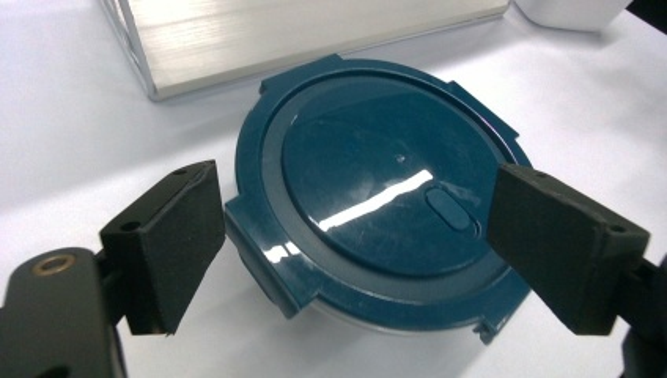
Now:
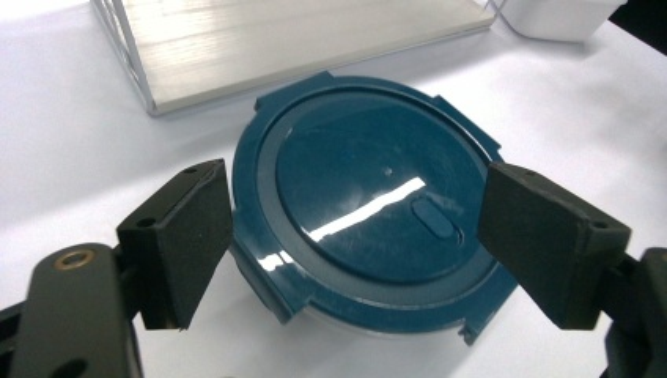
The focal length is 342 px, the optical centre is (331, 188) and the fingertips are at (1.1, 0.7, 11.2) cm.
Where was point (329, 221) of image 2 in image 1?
[339, 210]
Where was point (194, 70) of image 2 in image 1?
[197, 53]
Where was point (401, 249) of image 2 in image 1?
[415, 241]
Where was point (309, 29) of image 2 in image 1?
[317, 13]
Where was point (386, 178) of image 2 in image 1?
[398, 166]
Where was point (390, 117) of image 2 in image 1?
[403, 103]
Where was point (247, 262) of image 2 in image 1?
[251, 252]
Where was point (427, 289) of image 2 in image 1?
[442, 283]
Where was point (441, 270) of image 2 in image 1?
[457, 263]
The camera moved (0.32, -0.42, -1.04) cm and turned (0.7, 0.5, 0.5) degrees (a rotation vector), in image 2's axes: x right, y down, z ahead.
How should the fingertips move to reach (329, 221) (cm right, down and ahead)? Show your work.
Match in image 1: (339, 210)
Lens distortion: small
Corrected for the turn = (339, 210) rotated by (-0.7, -0.5, -0.5) degrees = (336, 214)
Parallax in x = 336 - 329 = 7 px, too small to triangulate
Depth ≈ 14.8 cm
Right of the camera = (x - centre x) · depth / focal length = (329 - 331) · 14.8 / 342 = -0.1 cm
Down from the camera = (y - centre y) · depth / focal length = (221 - 188) · 14.8 / 342 = 1.4 cm
From the fingertips = (right, down, depth) - fingertips = (-0.1, 1.4, 14.8) - (1.1, 0.7, 11.2) = (-1.2, 0.7, 3.6) cm
Between the fingers? no
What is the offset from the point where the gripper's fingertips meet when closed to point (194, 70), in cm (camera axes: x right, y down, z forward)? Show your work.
Match in image 1: (197, 53)
Lens distortion: small
Corrected for the turn = (197, 53) rotated by (-0.7, -0.5, -0.5) degrees = (193, 59)
Parallax in y = 59 - 70 = -11 px
Pixels from centre = 59 - 188 = -129 px
Depth = (focal length · move down - pixels from centre · move ahead) / parallax = (342 · (-0.42) - (-129) · (-1.04)) / (-11) = (-143.64 - 134.16) / (-11) = -277.8 / (-11) = 25.3 cm
Right of the camera ≈ -10.3 cm
Down from the camera ≈ -8.8 cm
From the fingertips = (right, down, depth) - fingertips = (-10.3, -8.8, 25.3) - (1.1, 0.7, 11.2) = (-11.4, -9.5, 14.1) cm
Between the fingers? no
